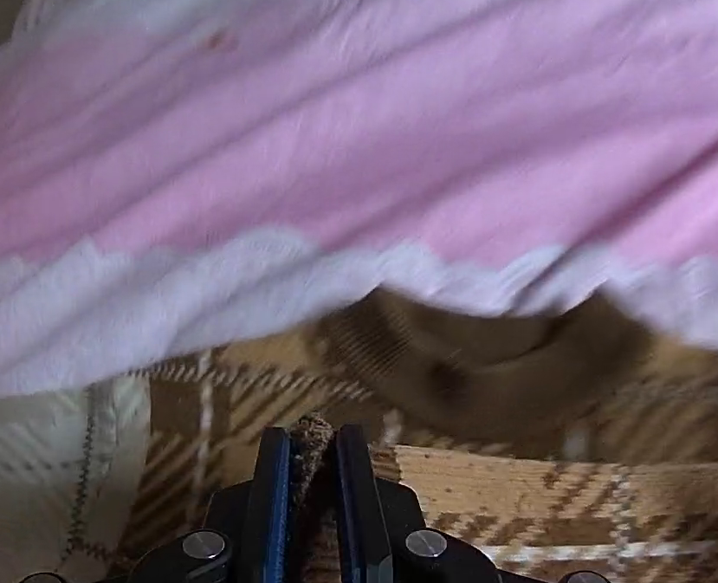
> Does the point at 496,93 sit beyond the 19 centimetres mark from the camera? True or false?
true
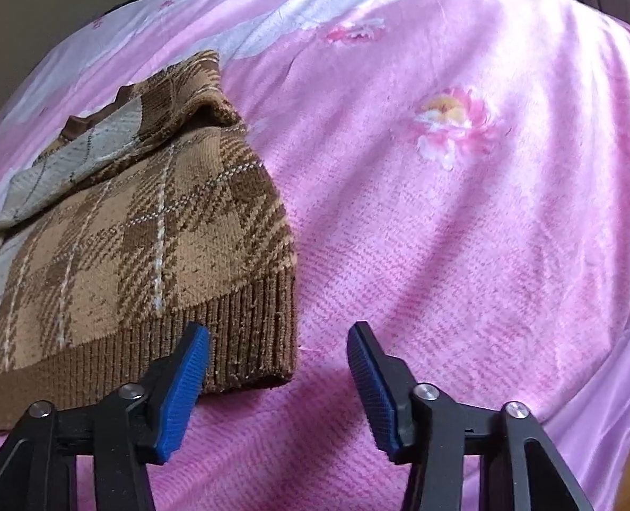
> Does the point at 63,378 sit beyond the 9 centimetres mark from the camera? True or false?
true
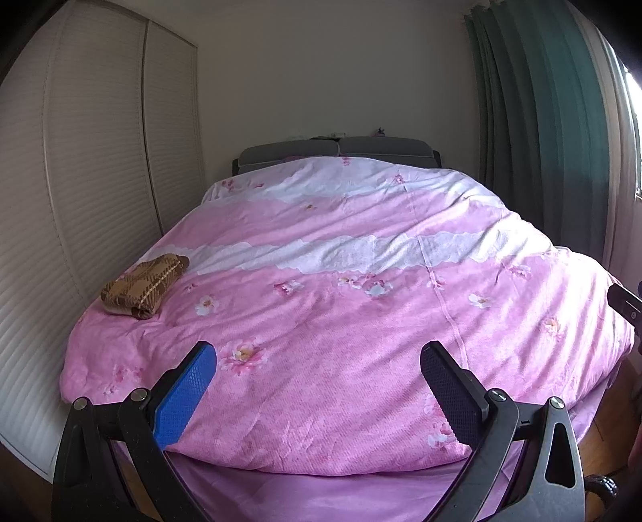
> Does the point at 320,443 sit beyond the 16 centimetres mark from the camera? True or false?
true
